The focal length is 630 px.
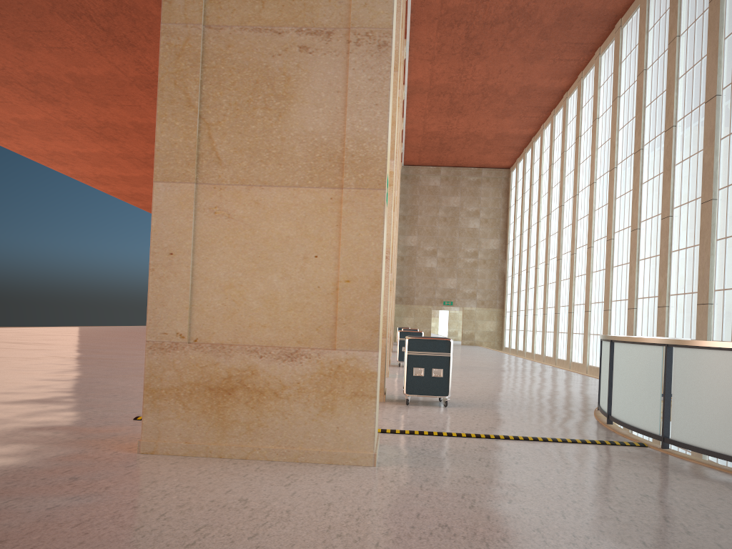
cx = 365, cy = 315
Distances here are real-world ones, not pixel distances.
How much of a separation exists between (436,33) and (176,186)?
2939 centimetres

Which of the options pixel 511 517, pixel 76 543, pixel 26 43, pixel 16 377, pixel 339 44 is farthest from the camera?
pixel 26 43

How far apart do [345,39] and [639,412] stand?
7706mm

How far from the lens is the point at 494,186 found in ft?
202

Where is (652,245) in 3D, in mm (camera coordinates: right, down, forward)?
(11954, -2941, 26413)

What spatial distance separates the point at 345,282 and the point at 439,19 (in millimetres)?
28406

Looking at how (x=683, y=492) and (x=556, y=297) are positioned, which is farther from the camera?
(x=556, y=297)

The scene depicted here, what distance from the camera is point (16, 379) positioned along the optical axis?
15.9 m

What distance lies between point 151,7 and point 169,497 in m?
32.5

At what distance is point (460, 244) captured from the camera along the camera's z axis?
6170cm

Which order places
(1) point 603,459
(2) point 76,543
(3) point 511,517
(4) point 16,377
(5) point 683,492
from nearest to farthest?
(2) point 76,543
(3) point 511,517
(5) point 683,492
(1) point 603,459
(4) point 16,377

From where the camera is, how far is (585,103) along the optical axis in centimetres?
3700

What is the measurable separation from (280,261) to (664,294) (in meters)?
20.8

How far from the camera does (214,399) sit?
8.14 m

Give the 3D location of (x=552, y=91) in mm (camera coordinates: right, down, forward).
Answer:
(12087, -14593, 41058)

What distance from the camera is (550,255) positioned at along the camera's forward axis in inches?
1739

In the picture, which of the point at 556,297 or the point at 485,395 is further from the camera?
the point at 556,297

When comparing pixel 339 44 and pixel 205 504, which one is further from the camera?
pixel 339 44

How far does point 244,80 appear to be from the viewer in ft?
26.9

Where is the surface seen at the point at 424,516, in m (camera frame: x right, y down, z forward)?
(0.55, 1.91, 6.02)

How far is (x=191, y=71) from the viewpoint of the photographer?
8.21 meters

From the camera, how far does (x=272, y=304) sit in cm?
814

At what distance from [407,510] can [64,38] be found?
3923 cm
